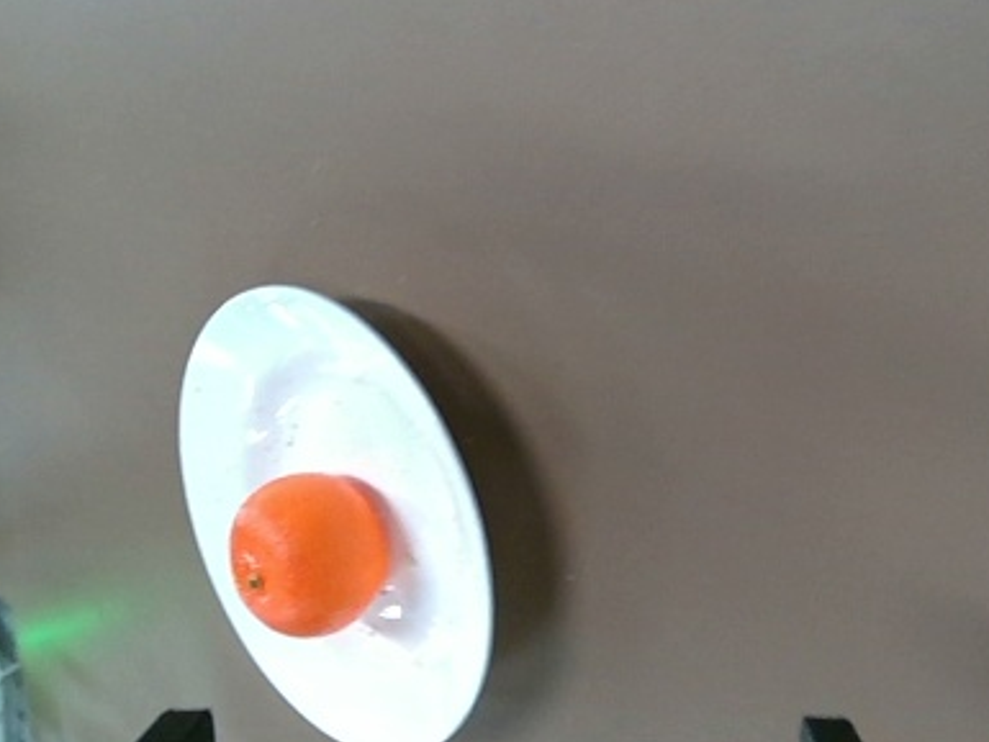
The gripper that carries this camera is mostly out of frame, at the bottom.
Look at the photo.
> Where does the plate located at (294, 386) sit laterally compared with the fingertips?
12.4 cm left
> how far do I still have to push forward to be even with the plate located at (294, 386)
31.7 cm
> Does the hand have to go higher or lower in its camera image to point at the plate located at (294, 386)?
Up
